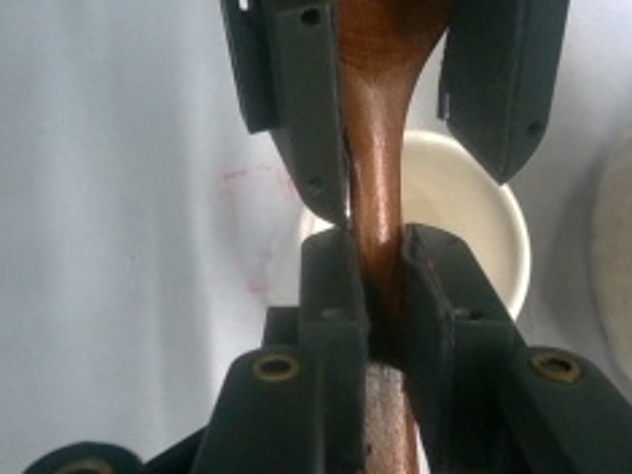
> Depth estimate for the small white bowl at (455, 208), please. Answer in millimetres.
~167 mm
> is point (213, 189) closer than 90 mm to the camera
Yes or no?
no
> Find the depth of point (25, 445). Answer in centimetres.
~18.3 cm
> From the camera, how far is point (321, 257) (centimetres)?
~8.8 cm
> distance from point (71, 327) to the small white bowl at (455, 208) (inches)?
~5.0 in
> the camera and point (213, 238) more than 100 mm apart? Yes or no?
yes
